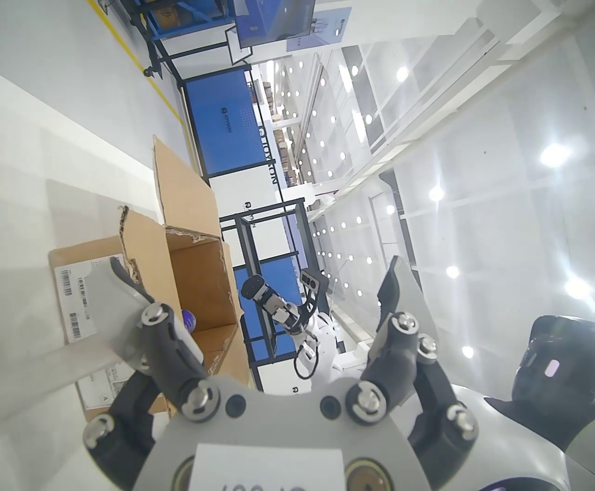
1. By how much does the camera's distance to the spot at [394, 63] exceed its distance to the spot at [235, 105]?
3.3 feet
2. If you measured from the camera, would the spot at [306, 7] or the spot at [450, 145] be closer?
the spot at [306, 7]
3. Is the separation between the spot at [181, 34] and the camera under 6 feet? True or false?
false
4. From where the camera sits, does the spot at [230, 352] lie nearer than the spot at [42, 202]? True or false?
false
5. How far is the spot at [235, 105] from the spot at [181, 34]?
3.4 feet
